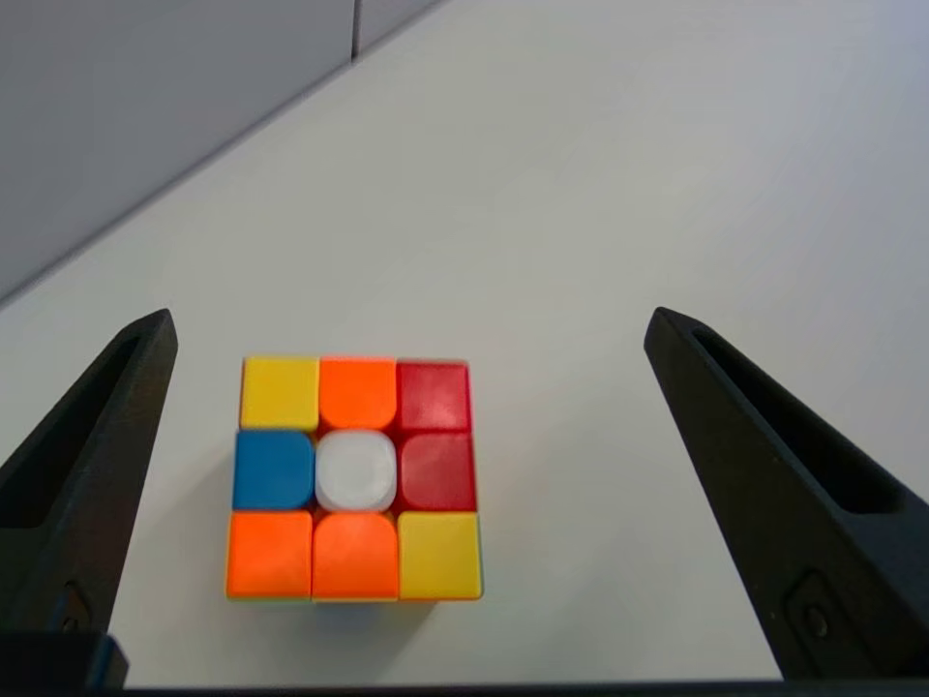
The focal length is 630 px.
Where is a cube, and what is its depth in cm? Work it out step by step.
Position in the image: (352, 478)
Edges: (354, 357), (354, 601)
Apparent size = 601 - 357 = 244 px
Actual size ≈ 5.8 cm
Distance = focal length · actual size / apparent size = 630 · 5.8 / 244 = 15.0 cm
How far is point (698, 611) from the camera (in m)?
0.195
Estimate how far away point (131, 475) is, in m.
0.095
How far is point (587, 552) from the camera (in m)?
0.200
